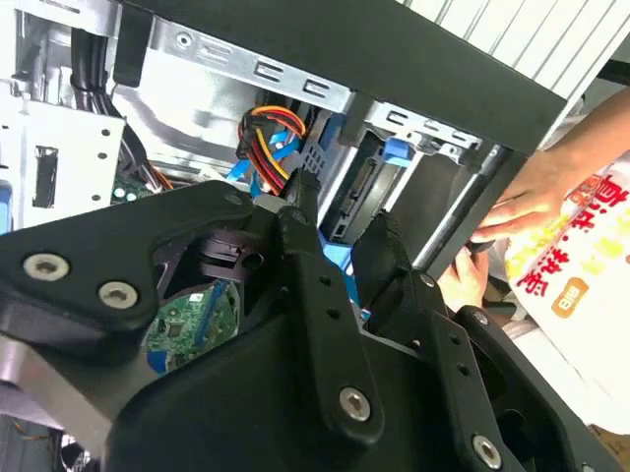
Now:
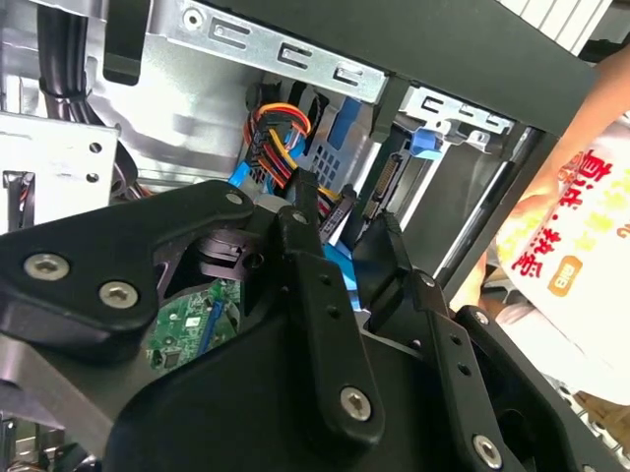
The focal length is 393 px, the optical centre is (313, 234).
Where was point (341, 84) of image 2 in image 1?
[309, 96]
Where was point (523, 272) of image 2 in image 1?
[528, 290]
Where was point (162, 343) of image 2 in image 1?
[167, 314]
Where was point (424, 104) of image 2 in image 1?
[389, 117]
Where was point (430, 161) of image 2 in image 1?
[403, 168]
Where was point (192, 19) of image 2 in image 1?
[183, 40]
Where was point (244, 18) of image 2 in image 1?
[225, 40]
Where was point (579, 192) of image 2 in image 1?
[592, 215]
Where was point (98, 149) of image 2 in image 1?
[108, 134]
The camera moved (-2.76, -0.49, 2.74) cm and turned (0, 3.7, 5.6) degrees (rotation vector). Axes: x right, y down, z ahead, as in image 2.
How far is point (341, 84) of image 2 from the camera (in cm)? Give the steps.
Match in image 1: (309, 96)
Lens distortion: small
Without the rotation = (309, 96) rotated by (0, -3.7, -5.6) degrees = (270, 98)
Disparity in x = 270 - 341 = -71 px
Pixels from centre = 270 - 313 = -43 px
Depth = (focal length * move right - pixels from centre * move ahead) / disparity = (393 * (-2.76) - (-43) * 2.74) / (-71) = (-1084.68 - (-117.82)) / (-71) = -966.86 / (-71) = 13.6 cm
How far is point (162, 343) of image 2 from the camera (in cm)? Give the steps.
Match in image 1: (167, 314)
Lens distortion: small
Without the rotation = (167, 314) rotated by (0, -3.7, -5.6) degrees = (146, 332)
Disparity in x = 146 - 162 = -16 px
Pixels from centre = 146 - 313 = -167 px
Depth = (focal length * move right - pixels from centre * move ahead) / disparity = (393 * (-2.76) - (-167) * 2.74) / (-16) = (-1084.68 - (-457.58)) / (-16) = -627.1 / (-16) = 39.2 cm
